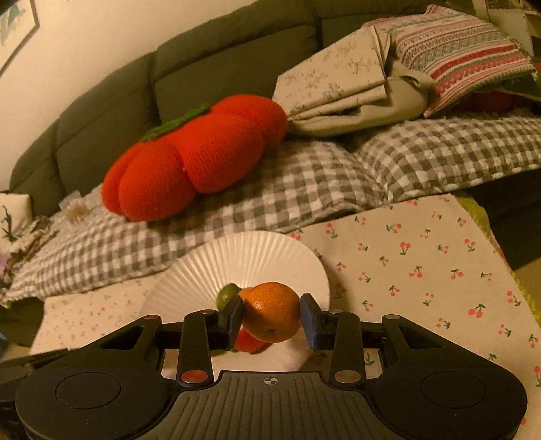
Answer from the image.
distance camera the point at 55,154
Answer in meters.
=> 0.851 m
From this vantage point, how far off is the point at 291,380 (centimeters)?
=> 5.5 cm
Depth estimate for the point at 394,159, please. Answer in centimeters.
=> 34.1 cm
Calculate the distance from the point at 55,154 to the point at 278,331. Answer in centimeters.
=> 126.1 cm
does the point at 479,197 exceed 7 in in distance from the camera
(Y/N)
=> Y
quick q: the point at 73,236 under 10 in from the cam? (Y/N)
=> N
